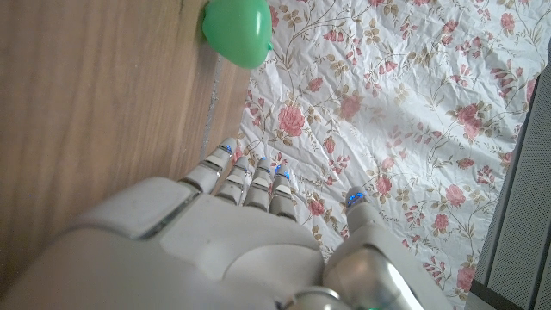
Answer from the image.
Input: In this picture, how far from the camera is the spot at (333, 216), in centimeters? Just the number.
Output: 57
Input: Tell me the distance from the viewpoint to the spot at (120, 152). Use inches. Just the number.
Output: 5
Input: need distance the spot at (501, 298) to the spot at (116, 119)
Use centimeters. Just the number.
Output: 178
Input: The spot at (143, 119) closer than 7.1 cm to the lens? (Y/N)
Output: N
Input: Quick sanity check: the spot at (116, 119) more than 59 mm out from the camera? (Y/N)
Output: Y
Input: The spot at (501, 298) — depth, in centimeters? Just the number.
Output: 106
